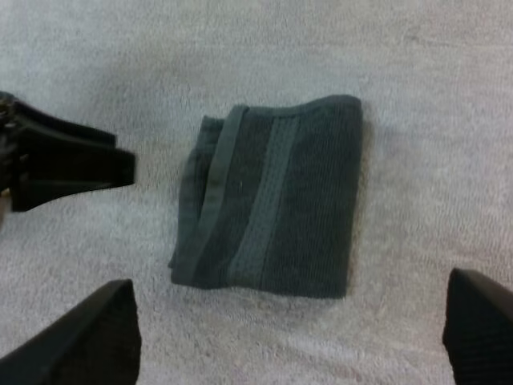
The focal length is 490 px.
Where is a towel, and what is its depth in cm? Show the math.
Position in the image: (269, 182)
Opposite edges: (257, 289), (276, 109)
Span in the image = √((276 - 257)² + (289 - 109)²) = 181 px
Physical span ≈ 14.8 cm
Distance from the camera = focal length · physical span / span in the image = 490 · 14.8 / 181 = 40.1 cm
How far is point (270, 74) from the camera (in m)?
0.418
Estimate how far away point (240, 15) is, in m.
0.446
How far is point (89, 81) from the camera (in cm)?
49.4
